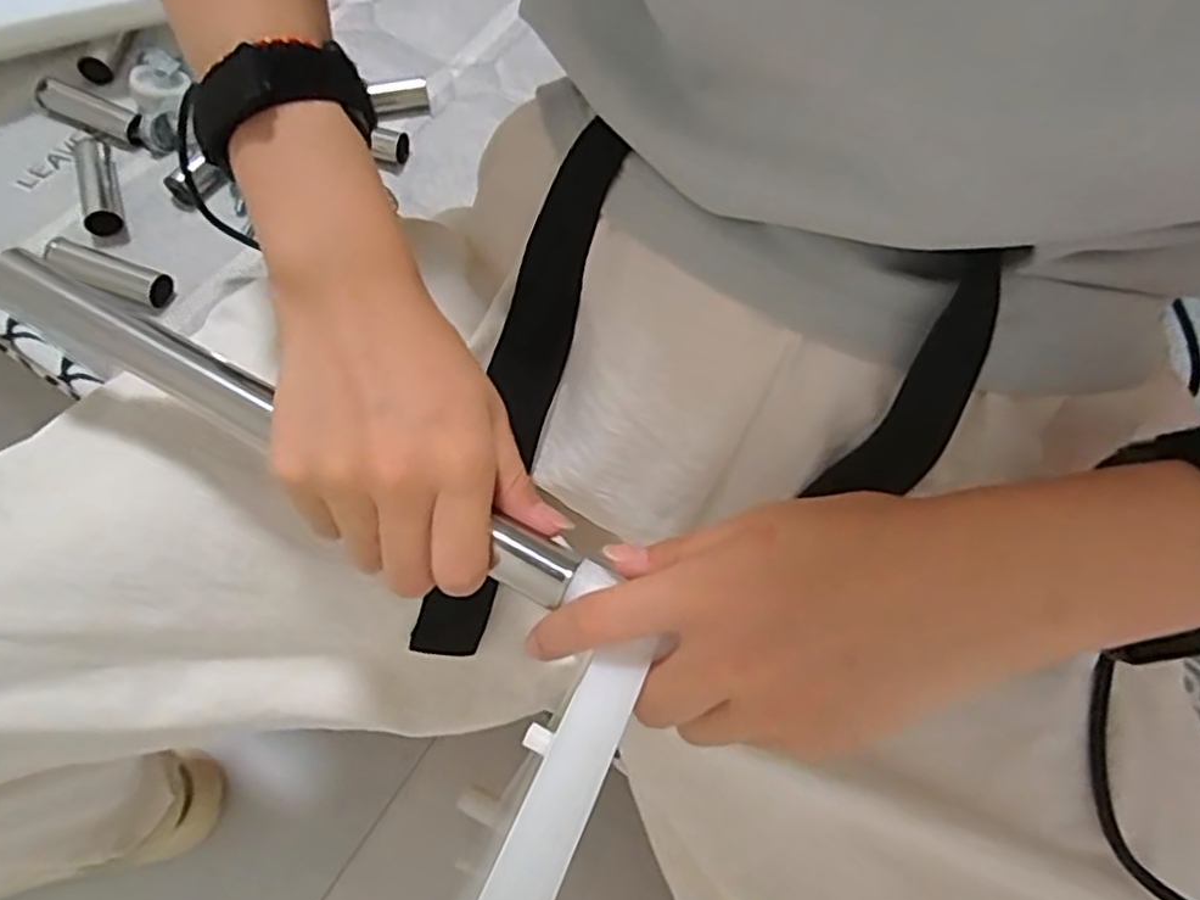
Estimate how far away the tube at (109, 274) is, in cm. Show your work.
Opposite edges: (45, 248), (174, 298)
Actual size: about 8.6 cm
Apparent size = sqrt((174 - 45)^2 + (298 - 248)^2) = 138 px
Focal length: about 780 px
Distance = focal length * actual size / apparent size = 780 * 8.6 / 138 = 48.6 cm
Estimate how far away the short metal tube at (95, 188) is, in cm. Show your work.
Opposite edges: (87, 136), (106, 239)
Actual size: about 7.0 cm
Apparent size = sqrt((106 - 87)^2 + (239 - 136)^2) = 105 px
Distance = focal length * actual size / apparent size = 780 * 7.0 / 105 = 52.0 cm
